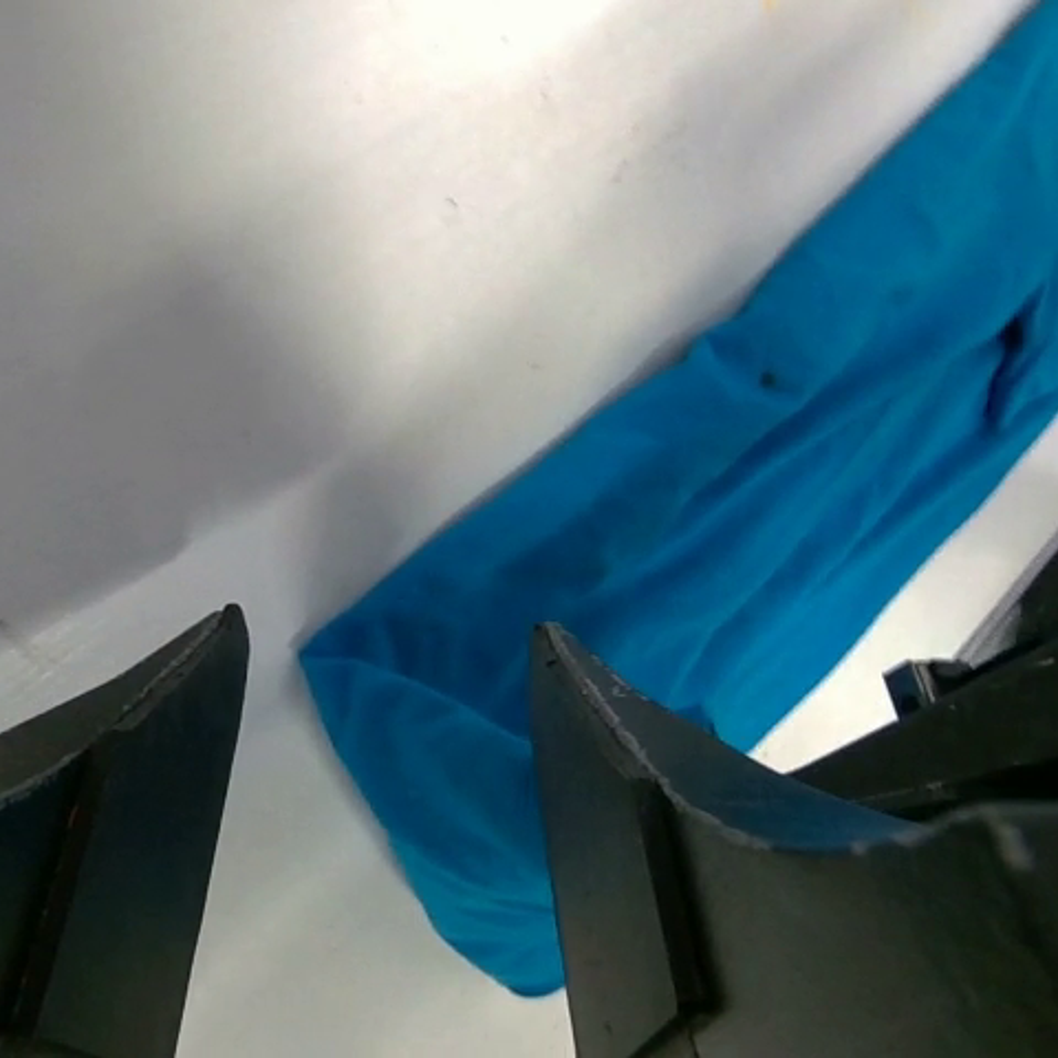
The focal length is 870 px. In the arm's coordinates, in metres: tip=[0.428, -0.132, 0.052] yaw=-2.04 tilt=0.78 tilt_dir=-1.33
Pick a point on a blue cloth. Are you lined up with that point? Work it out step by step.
Blue cloth: pixel (724, 527)
Going straight down, the gripper lands at: (274, 557)
Offset right in the image ≈ 0.141 m
Offset up in the image ≈ -0.024 m (measured parallel to the ground, though from here the point appears above the landing spot)
Image right, in the arm's axes = (cos(yaw), sin(yaw)) = (cos(-2.04), sin(-2.04)) = (-0.452, -0.892)
Image up, in the arm's axes = (-sin(yaw), cos(yaw)) = (0.892, -0.452)
Move = offset right × image right + offset up × image up = 0.141 × (-0.452, -0.892) + (-0.024) × (0.892, -0.452) = (-0.085, -0.115) m
New position = tip + move = (0.428, -0.132) + (-0.085, -0.115) = (0.343, -0.247) m
Length of the move = √((-0.085)² + (-0.115)²) = 0.143 m
Lined up (within 0.02 m)? 0.143 ≥ 0.02, so no
